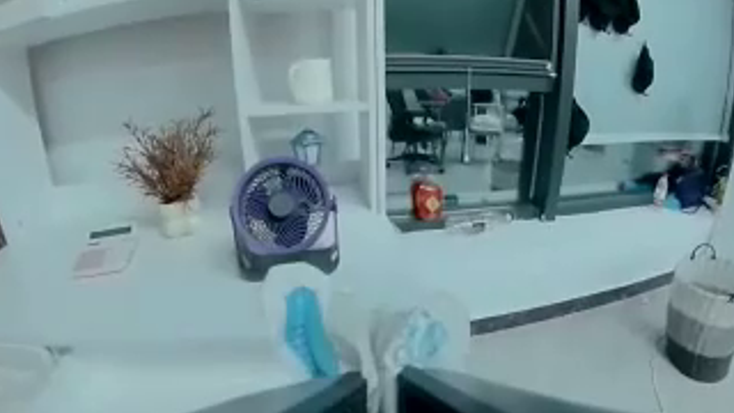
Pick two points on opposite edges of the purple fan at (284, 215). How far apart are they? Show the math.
True size ~ 15.5 cm
Edge pixels: (233, 221), (333, 211)
Size in the image = sqrt((333 - 233)**2 + (221 - 211)**2) = 100 px
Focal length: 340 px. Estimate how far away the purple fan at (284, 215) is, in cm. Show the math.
Distance = focal length * true size / size in the image = 340 * 15.5 / 100 = 52.7 cm
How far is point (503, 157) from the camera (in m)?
1.605
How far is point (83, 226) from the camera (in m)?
0.729
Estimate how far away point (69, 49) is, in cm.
75.8
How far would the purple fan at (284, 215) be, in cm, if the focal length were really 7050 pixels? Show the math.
Distance = focal length * true size / size in the image = 7050 * 15.5 / 100 = 1092.8 cm
